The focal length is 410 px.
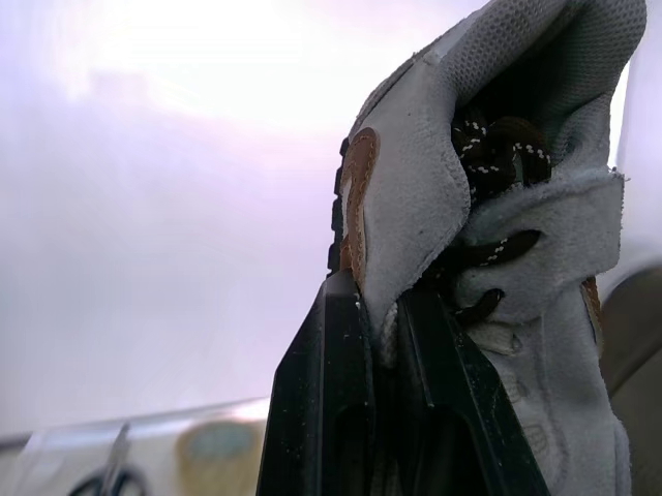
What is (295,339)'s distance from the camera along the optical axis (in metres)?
0.070

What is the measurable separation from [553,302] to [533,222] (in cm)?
1.7

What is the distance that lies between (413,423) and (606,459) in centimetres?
5.5

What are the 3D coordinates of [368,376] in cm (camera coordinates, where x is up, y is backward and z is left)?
(-2.0, -6.3, -0.6)

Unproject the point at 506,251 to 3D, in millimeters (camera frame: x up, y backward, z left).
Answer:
(-1, -77, -33)

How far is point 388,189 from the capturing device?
78mm

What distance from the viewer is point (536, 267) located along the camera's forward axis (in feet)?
0.253

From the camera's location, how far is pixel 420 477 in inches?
2.48

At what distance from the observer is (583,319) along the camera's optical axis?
0.081m

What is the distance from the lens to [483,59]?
7.6cm

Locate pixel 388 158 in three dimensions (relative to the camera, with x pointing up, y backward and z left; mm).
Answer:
(17, -80, -11)

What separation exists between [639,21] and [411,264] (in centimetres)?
6.1

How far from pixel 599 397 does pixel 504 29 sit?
0.079m

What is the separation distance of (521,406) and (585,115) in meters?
0.062

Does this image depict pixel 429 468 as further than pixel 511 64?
No

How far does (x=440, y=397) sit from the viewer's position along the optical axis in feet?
0.197

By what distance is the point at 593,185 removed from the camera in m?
0.075

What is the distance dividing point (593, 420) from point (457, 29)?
0.087 metres

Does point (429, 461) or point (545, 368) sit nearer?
point (429, 461)

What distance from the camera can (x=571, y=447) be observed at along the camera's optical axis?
86 mm
